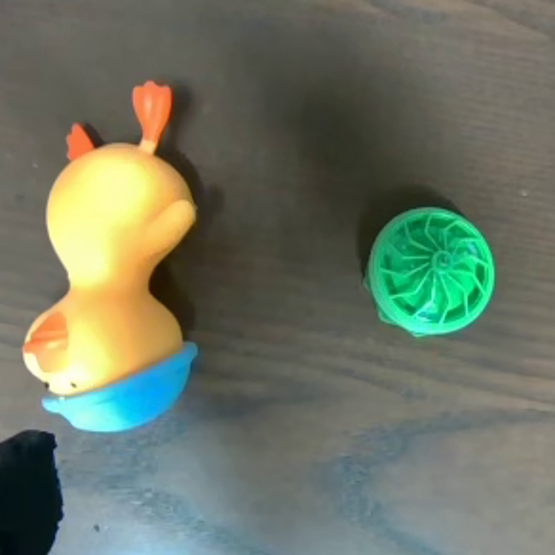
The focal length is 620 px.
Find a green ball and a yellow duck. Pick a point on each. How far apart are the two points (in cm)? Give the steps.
Green ball: at (430, 267), depth ≈ 24.3 cm
Yellow duck: at (113, 286), depth ≈ 21.5 cm
Gap in the image plane ≈ 11.5 cm
Depth gap = 24.3 − 21.5 = 2.8 cm
Total distance = √(gap in the image plane² + depth gap²) = √(11.5² + 2.8²) = 11.8 cm
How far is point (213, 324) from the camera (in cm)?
25.6
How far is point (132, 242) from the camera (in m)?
0.219
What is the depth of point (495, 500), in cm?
25.6
